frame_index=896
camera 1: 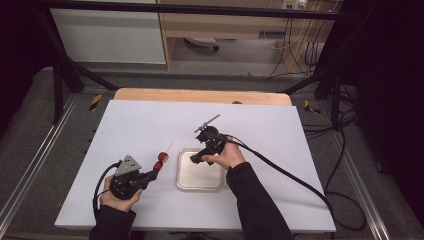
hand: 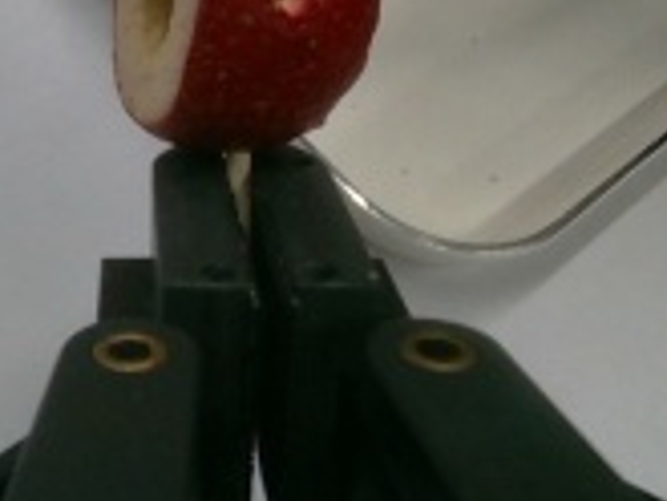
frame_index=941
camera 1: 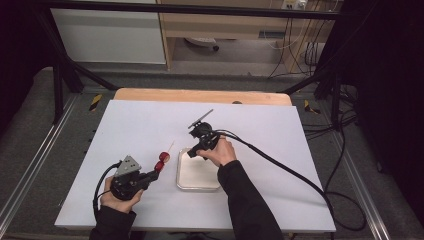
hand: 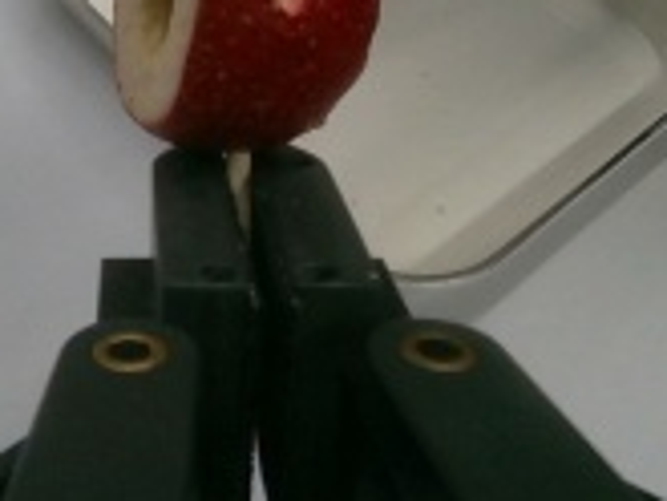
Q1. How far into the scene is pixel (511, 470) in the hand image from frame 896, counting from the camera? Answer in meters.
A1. 0.063 m

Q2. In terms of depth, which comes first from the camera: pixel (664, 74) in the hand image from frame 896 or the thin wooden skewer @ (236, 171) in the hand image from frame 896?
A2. the thin wooden skewer @ (236, 171) in the hand image from frame 896

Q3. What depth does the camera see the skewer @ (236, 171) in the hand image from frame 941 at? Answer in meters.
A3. 0.100 m

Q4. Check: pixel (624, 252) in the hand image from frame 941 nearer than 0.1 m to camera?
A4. no

